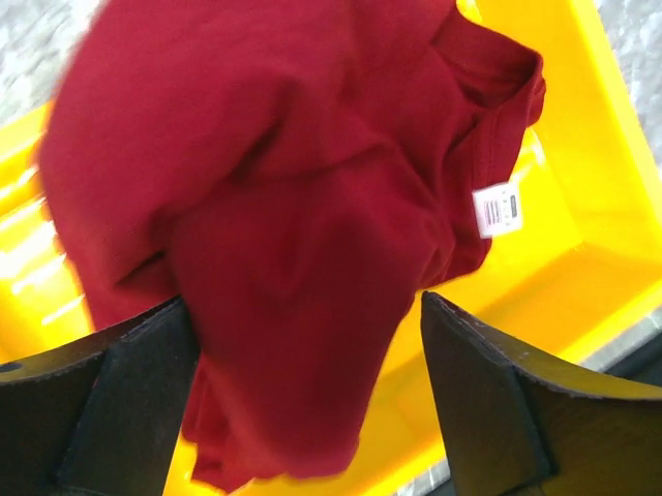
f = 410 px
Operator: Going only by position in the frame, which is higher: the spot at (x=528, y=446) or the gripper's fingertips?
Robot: The gripper's fingertips.
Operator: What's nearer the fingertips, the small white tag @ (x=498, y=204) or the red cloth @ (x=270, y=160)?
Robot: red cloth
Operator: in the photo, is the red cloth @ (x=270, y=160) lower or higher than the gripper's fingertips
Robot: Higher.
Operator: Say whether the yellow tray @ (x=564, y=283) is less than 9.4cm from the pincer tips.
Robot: No.
